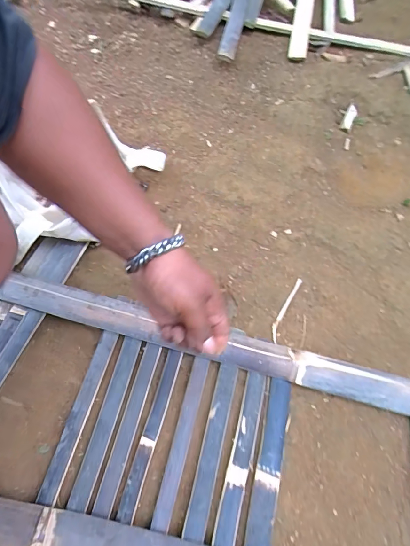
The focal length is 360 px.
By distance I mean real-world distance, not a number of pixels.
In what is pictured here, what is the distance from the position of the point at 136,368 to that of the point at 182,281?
263 millimetres

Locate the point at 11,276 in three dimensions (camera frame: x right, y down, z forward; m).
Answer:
(-0.309, 0.006, 0.569)

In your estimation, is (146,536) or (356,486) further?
(356,486)

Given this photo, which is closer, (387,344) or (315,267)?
(387,344)

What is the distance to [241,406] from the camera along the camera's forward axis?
528mm

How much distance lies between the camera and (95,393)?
51.6cm

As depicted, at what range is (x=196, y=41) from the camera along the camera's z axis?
0.866 m

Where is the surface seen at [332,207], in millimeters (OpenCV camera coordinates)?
(253, -130, 709)

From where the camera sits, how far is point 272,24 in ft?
2.944

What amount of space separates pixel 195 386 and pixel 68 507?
22.0cm

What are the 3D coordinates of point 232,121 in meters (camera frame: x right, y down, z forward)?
(0.061, -0.336, 0.792)

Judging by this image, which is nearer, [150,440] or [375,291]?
[150,440]

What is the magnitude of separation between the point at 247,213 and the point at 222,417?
367mm

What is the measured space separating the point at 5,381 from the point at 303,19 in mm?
1039

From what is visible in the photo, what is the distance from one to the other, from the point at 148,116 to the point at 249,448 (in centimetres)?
66.9

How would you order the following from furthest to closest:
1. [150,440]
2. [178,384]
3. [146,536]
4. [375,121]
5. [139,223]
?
1. [375,121]
2. [178,384]
3. [150,440]
4. [146,536]
5. [139,223]

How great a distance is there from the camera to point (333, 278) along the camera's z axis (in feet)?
2.130

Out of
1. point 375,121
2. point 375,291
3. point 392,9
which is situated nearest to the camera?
point 375,291

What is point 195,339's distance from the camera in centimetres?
35.5

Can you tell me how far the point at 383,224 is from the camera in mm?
695

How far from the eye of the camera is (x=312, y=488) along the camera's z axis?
493 mm

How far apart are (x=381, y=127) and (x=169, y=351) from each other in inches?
27.19

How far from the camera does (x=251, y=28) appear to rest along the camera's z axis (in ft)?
2.927
